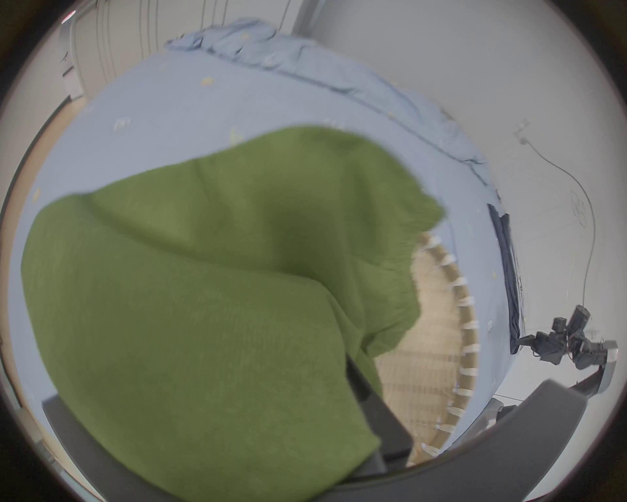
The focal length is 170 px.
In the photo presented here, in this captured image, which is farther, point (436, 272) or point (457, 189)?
point (457, 189)

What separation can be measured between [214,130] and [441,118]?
2.856 feet

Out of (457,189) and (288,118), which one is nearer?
(288,118)

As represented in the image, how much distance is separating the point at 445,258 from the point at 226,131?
32.8 cm

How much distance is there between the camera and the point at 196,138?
0.176 meters

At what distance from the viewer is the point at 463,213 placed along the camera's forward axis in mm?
388

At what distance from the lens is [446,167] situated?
0.448 metres

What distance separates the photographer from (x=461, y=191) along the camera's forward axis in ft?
1.434

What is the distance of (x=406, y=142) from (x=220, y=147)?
0.446 m

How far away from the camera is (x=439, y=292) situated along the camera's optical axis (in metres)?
0.172

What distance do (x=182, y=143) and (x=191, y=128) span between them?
0.034m

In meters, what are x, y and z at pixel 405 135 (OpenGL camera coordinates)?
(0.269, 0.336, -0.392)

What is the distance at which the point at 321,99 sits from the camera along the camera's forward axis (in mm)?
299

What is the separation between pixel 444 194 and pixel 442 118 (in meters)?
0.511

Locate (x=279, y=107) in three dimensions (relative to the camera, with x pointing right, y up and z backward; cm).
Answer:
(-5.9, 25.6, -24.2)

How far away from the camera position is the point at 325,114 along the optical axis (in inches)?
11.05

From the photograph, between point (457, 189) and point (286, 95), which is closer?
point (286, 95)

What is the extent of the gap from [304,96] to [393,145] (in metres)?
0.230

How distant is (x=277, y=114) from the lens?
0.770ft

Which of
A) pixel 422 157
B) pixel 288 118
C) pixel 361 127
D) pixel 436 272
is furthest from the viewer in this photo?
pixel 422 157

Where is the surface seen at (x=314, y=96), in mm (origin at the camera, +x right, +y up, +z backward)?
(5, 342, -294)

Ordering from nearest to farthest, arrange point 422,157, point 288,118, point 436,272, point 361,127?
point 436,272 < point 288,118 < point 361,127 < point 422,157

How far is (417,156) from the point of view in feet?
1.216
